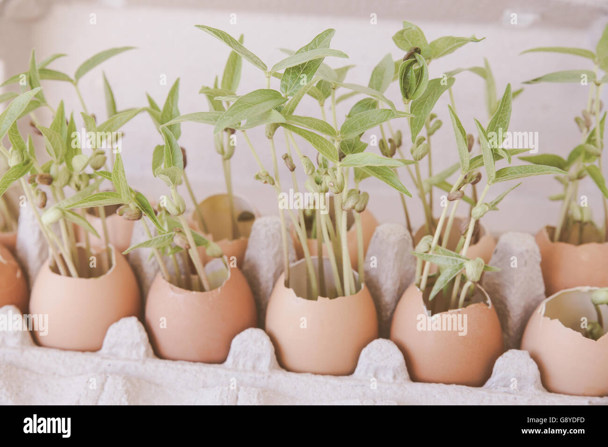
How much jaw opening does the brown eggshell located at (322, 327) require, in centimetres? About 4.7 cm.
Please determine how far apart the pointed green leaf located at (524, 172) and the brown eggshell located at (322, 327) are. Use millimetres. About 104 mm.
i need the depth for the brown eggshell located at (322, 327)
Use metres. About 0.257 m.
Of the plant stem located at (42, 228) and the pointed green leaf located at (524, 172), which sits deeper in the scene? The plant stem.
